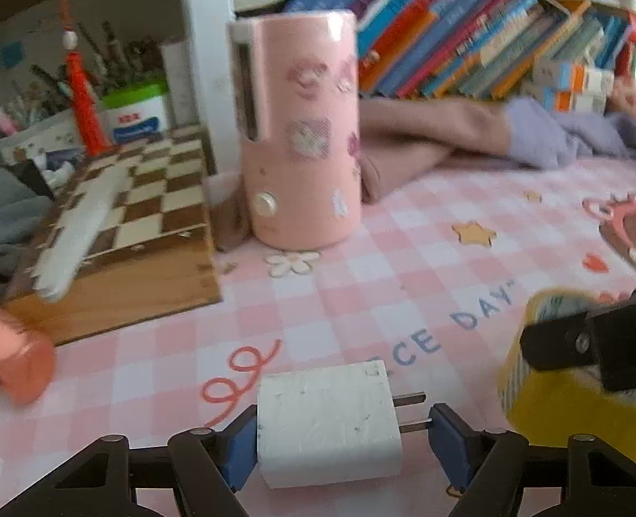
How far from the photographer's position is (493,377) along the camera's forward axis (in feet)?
0.62

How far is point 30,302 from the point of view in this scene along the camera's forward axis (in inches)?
7.96

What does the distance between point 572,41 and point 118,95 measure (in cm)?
64.7

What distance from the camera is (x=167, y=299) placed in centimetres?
24.0

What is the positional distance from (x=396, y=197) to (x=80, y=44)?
554mm

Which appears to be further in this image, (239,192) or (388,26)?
(388,26)

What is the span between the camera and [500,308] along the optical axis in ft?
0.76

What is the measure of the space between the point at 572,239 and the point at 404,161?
167mm

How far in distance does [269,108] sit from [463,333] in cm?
17.4

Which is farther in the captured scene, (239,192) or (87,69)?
(87,69)

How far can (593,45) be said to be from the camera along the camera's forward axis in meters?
0.48

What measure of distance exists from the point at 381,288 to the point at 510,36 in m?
0.46

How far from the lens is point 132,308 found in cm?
23.4

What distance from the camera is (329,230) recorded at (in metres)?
0.29

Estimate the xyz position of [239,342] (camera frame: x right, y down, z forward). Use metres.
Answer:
(-0.045, 0.047, 0.224)

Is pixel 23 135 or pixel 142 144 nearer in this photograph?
pixel 142 144

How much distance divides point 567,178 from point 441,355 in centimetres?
32.4

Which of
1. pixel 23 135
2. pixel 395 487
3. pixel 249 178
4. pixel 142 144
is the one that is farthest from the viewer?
pixel 23 135

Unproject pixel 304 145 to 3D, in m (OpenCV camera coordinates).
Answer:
(-0.009, -0.071, 0.247)

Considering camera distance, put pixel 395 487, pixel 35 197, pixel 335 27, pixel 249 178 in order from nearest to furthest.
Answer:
pixel 395 487
pixel 335 27
pixel 249 178
pixel 35 197

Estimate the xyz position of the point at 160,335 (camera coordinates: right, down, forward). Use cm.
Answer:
(-9.7, 4.4, 23.3)

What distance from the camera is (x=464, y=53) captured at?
1.570 feet

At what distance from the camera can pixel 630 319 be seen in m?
0.07
